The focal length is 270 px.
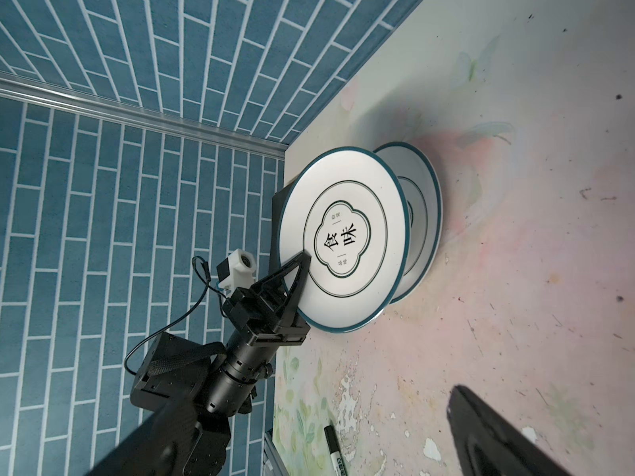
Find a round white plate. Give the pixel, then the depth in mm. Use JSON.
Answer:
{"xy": [342, 239], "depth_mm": 277}

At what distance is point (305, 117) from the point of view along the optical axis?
63.2 centimetres

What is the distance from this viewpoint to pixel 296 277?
30.3cm

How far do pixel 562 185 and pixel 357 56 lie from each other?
1.229 feet

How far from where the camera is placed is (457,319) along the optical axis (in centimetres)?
24.6

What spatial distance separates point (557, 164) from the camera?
19.1cm

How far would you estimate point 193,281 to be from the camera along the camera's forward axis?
0.664 m

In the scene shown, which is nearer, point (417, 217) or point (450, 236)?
point (450, 236)

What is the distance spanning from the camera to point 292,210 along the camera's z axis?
0.322m

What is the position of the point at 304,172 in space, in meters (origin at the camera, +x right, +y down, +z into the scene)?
(-0.015, -0.068, 0.308)

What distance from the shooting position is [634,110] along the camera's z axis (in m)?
0.161

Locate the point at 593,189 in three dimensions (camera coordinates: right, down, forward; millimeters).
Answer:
(176, -29, 173)

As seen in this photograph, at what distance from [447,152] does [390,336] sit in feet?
0.669

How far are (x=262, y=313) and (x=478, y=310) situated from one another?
8.26 inches

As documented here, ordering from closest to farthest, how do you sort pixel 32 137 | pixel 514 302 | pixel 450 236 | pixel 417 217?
1. pixel 514 302
2. pixel 450 236
3. pixel 417 217
4. pixel 32 137

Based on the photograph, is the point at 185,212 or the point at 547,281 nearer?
the point at 547,281

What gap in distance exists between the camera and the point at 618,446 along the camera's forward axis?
14.9 centimetres

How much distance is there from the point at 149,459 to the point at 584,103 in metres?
0.286
